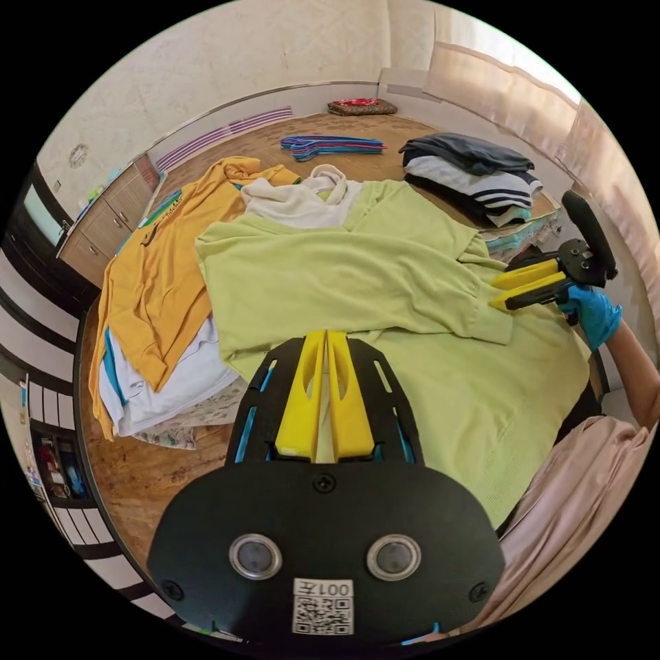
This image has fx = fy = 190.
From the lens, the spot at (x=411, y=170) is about 44.4 centimetres away.
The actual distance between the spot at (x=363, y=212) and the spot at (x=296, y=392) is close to 43.8 centimetres.
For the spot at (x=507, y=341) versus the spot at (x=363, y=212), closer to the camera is the spot at (x=507, y=341).
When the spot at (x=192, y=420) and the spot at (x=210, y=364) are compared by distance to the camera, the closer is the spot at (x=210, y=364).
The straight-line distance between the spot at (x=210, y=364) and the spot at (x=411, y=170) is 73.8 centimetres.
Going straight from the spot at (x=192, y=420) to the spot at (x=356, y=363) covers 53.2 centimetres.
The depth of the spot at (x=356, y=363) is 9.7 centimetres.
